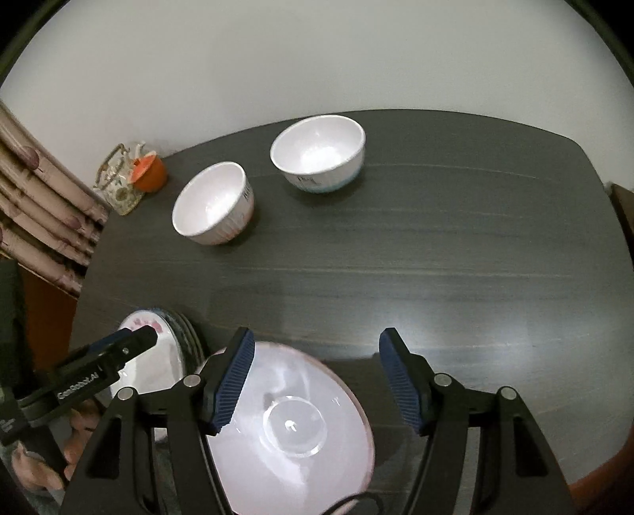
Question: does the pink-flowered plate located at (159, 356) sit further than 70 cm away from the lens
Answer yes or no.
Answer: No

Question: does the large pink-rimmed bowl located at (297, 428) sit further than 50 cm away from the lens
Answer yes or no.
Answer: No

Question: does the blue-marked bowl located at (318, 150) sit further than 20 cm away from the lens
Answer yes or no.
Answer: Yes

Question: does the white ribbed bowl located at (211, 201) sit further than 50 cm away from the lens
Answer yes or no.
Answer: No

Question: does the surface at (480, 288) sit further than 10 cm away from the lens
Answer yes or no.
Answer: Yes

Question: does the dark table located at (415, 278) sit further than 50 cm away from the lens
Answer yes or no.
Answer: No

